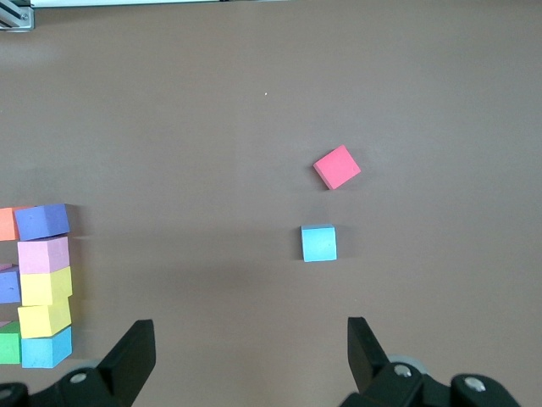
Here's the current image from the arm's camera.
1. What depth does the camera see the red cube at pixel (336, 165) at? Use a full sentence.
Relative to the camera, the red cube at pixel (336, 165) sits at a depth of 23.1 inches.
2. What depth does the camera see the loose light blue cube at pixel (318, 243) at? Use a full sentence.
In camera coordinates, the loose light blue cube at pixel (318, 243) has a depth of 23.5 inches.
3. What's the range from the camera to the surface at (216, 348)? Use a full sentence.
The distance from the camera to the surface at (216, 348) is 26.7 inches.
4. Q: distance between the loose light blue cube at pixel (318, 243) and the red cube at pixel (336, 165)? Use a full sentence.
The loose light blue cube at pixel (318, 243) and the red cube at pixel (336, 165) sit about 5.7 inches from each other.
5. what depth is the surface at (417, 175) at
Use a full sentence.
The distance from the camera to the surface at (417, 175) is 25.0 inches.
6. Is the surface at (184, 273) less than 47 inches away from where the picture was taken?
yes
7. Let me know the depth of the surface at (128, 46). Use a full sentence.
Seen from the camera, the surface at (128, 46) lies at a depth of 25.6 inches.
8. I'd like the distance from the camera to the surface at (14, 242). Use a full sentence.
The surface at (14, 242) lies at roughly 27.2 inches from the camera.
